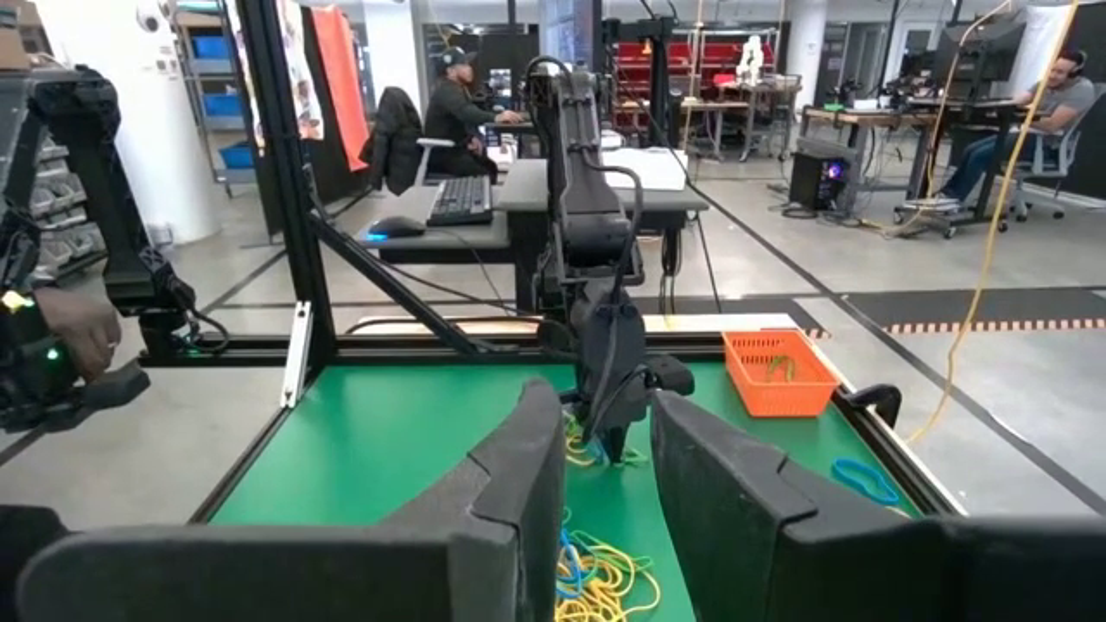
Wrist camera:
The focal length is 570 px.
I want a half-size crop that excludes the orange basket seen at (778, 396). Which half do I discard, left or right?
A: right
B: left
A
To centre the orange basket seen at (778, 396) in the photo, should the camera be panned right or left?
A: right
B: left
A
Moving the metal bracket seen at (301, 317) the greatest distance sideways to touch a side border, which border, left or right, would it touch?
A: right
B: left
A
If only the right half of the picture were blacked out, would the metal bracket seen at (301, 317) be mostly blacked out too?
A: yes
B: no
B
